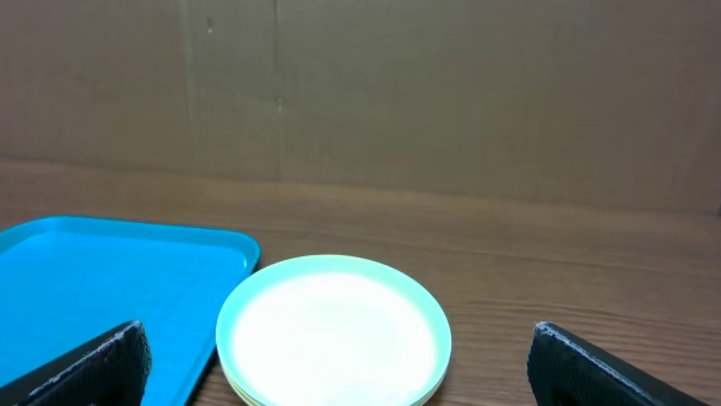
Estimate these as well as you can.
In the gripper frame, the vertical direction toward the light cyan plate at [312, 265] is down.
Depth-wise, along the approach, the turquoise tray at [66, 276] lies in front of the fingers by 10 in.
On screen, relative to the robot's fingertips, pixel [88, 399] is lower.
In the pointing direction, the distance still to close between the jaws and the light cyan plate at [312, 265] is 10 in.
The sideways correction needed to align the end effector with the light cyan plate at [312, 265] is 1 in to the left.
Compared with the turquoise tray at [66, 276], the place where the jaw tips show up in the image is lower.
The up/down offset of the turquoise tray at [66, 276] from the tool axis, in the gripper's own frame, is 7 in down.
